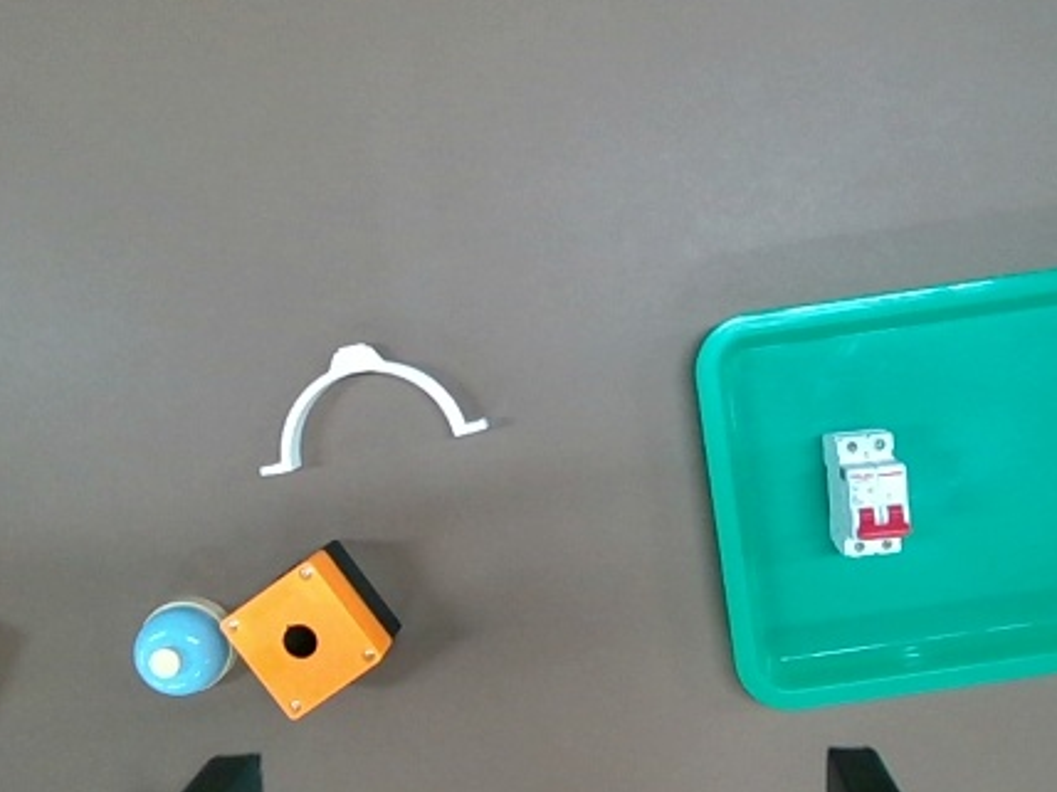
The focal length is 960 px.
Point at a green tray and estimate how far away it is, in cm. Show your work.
Position in the image: (1050, 403)
Opposite edges: (945, 287), (1001, 680)
Size in the image = √((1001 - 945)² + (680 - 287)²) = 397 px
True size ≈ 26.2 cm
Distance = focal length · true size / size in the image = 960 · 26.2 / 397 = 63.4 cm
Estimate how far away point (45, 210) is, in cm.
62.5
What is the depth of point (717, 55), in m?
0.611
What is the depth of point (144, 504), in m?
0.647
